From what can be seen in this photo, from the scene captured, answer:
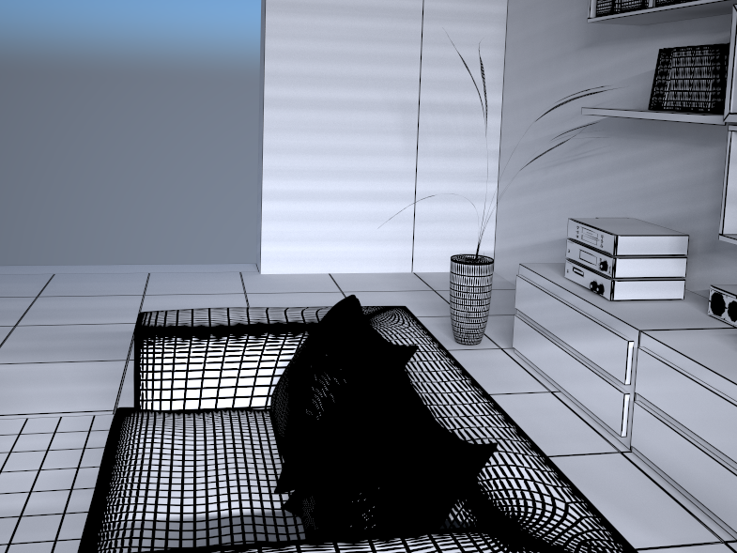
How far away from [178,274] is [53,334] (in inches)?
56.7

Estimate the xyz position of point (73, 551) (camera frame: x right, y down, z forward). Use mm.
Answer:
(-796, 737, 2320)

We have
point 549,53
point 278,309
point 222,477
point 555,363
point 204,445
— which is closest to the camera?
point 222,477

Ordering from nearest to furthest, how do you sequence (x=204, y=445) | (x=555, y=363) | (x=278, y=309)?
(x=204, y=445) < (x=278, y=309) < (x=555, y=363)

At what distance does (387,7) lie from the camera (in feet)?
17.8

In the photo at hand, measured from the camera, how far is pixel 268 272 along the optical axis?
5.66 meters

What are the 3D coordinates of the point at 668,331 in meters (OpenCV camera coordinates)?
(1.07, 0.19, 2.98)

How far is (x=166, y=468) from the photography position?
2133 mm

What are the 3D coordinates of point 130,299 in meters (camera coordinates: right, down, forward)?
(-1.40, 0.13, 4.88)

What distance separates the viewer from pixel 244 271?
18.8 feet

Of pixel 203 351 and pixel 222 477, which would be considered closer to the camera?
pixel 222 477

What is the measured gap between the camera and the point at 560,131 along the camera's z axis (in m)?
4.82

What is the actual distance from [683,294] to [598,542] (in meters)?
2.24

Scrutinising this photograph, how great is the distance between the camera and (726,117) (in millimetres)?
2829

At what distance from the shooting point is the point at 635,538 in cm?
250

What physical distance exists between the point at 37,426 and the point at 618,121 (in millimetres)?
3017

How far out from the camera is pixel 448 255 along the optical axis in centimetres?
590

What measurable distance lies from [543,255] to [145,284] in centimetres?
250

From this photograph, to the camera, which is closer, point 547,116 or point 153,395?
point 153,395

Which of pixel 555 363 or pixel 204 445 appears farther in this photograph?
pixel 555 363

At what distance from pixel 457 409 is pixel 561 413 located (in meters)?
1.60

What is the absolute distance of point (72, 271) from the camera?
5542mm

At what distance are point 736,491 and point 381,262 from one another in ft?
11.7
